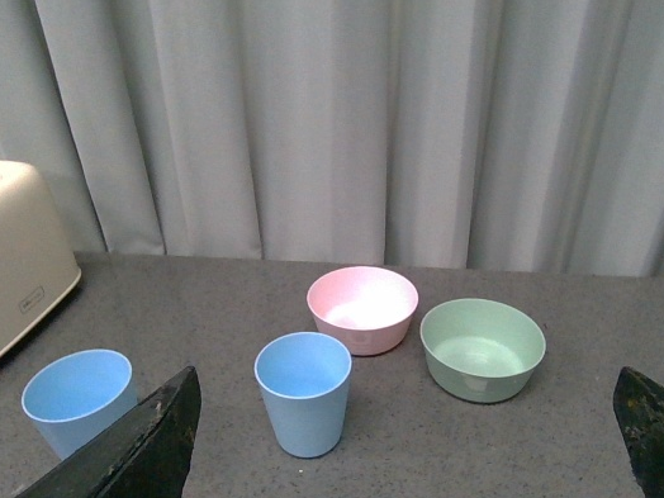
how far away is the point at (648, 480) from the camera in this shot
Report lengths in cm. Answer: 8.5 centimetres
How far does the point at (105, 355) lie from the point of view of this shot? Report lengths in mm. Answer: 419 millimetres
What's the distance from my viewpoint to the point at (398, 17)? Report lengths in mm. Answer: 571 millimetres
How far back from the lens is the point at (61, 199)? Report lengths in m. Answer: 0.703 metres
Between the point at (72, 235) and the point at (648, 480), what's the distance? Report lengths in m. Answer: 0.781 metres
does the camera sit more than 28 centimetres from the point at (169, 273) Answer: Yep
